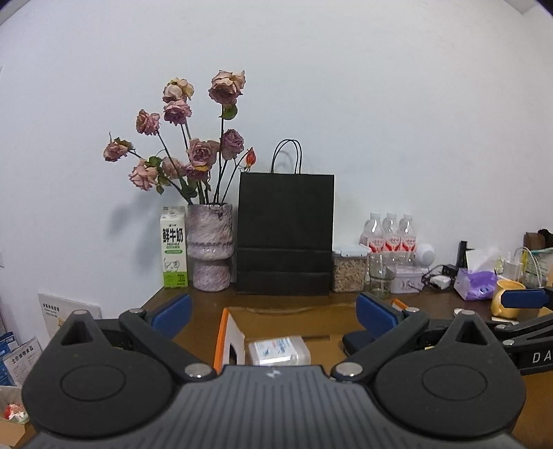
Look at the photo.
### To move the purple tissue pack closer to the middle of the picture, which way would it have to go, right or left? Answer in JSON.
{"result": "left"}

### Relative to the purple tissue pack, is the camera's pointing error a rightward one? Answer in JSON.
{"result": "no"}

